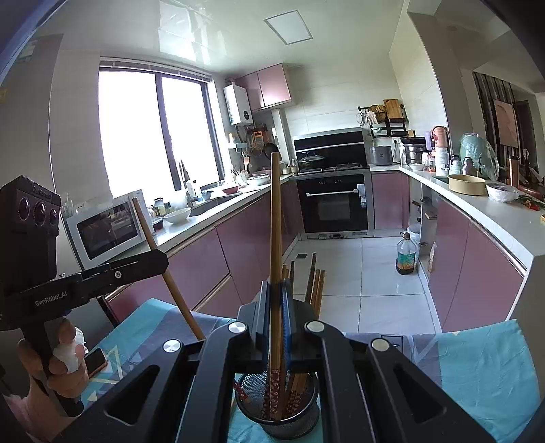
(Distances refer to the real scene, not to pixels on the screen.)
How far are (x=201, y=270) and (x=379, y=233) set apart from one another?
198.0 centimetres

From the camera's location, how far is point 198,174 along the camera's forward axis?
2.024 metres

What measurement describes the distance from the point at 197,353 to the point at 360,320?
138.3 centimetres

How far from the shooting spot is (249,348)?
0.235 ft

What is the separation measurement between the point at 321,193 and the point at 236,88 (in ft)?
5.558

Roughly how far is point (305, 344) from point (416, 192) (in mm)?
1924

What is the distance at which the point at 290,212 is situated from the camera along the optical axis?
8.106 ft

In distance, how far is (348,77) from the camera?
202.7cm

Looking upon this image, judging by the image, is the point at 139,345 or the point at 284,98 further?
the point at 284,98

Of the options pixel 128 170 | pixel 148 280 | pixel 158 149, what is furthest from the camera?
pixel 158 149

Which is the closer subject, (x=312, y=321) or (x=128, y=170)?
(x=312, y=321)

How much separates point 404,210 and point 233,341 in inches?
92.86

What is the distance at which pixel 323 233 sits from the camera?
246.7cm

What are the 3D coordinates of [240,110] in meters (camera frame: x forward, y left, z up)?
(2.218, 0.411, 1.542)

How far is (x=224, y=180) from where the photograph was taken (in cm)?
234.9

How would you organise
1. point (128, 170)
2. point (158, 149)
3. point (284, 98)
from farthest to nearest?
point (284, 98), point (158, 149), point (128, 170)

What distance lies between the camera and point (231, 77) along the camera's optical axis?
2170 mm

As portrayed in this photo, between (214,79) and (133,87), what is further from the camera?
(214,79)

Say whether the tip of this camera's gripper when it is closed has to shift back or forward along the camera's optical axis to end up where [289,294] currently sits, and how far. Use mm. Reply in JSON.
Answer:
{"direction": "back", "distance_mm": 27}

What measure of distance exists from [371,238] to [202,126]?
7.662ft

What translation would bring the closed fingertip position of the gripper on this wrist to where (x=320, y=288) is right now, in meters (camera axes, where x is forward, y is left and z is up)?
(0.075, -0.045, -0.017)

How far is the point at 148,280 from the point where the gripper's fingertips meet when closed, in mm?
797

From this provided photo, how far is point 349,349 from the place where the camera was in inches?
2.52

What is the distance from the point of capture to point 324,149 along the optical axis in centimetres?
244.2

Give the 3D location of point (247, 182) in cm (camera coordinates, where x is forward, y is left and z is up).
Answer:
(213.2, 27.9, 55.7)

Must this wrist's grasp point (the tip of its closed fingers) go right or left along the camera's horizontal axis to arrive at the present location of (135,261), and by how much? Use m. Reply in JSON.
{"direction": "left", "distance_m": 0.089}

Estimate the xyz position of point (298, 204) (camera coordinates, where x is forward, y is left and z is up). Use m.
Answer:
(2.416, -0.289, 0.359)
